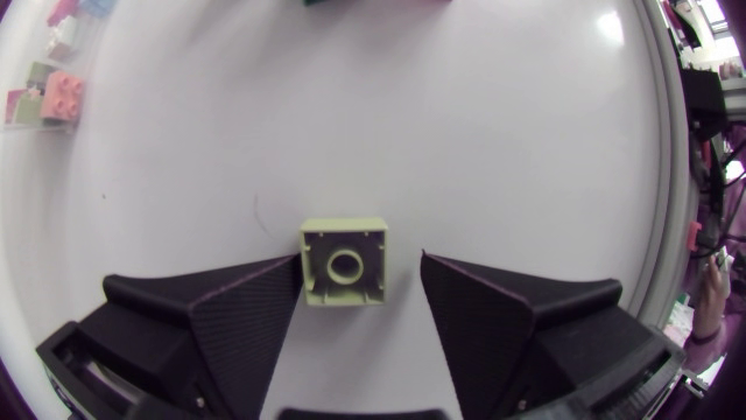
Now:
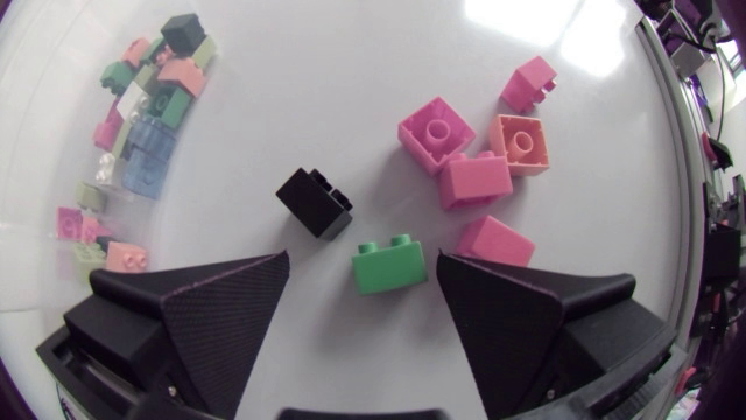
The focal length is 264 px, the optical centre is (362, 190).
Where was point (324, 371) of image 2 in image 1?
[257, 115]
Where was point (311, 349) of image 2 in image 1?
[241, 88]
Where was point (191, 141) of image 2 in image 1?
out of view
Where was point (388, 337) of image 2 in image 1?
[335, 53]
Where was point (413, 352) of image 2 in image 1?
[368, 70]
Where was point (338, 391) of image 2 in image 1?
[276, 143]
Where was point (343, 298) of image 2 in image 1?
[280, 20]
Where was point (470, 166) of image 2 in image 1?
out of view
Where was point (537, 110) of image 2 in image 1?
out of view
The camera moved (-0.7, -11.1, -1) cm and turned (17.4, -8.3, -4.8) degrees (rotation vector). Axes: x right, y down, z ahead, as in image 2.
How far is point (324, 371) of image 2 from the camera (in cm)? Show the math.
Match in image 1: (257, 115)
Lens distortion: too large to triangulate
Estimated depth ≈ 13.1 cm
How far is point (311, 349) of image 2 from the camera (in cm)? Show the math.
Match in image 1: (241, 88)
Lens distortion: too large to triangulate
Estimated depth ≈ 13.5 cm
